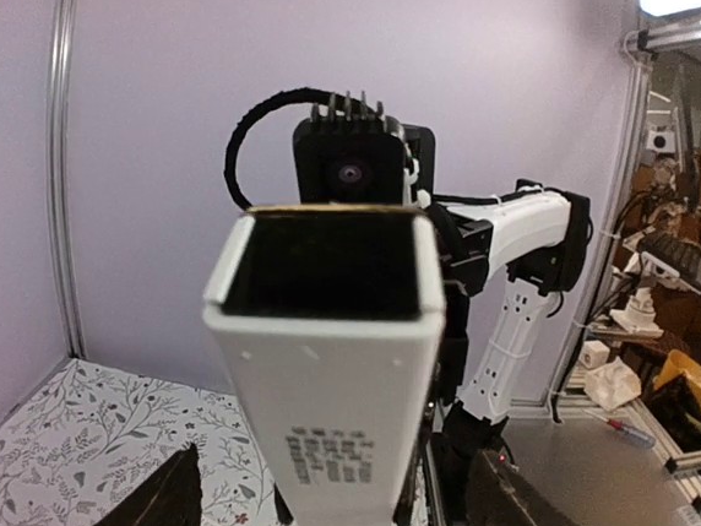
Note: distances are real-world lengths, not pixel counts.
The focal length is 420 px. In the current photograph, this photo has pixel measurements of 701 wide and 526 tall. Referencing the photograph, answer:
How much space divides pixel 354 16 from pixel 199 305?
0.568 metres

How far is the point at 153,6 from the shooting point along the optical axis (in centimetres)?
56.0

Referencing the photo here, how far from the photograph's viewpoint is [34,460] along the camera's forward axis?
1.509ft

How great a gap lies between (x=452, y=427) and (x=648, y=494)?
0.429 m

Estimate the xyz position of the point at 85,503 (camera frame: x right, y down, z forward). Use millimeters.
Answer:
(-359, 330, 425)

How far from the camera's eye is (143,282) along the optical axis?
0.723m

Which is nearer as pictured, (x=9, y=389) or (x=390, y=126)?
(x=390, y=126)

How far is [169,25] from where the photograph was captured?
573 mm

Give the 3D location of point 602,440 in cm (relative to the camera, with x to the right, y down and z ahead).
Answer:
(50.7, 35.4, 68.4)

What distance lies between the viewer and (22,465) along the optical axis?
442 mm

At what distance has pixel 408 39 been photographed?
58.4 cm

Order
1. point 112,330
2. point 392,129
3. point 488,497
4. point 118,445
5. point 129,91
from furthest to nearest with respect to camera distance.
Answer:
point 112,330
point 129,91
point 118,445
point 392,129
point 488,497

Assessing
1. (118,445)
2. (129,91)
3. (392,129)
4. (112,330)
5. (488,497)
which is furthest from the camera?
(112,330)

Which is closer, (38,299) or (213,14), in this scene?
(213,14)

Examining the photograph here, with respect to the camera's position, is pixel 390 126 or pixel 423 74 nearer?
pixel 390 126

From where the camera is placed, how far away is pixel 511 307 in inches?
19.70

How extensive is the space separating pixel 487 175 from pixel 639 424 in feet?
2.135

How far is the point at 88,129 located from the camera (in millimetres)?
629

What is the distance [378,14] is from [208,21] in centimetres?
27.2

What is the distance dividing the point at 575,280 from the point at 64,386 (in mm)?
854

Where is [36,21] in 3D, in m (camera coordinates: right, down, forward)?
(-0.530, -0.413, 0.487)

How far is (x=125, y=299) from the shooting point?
0.737 meters

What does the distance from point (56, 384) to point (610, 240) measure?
1063 millimetres
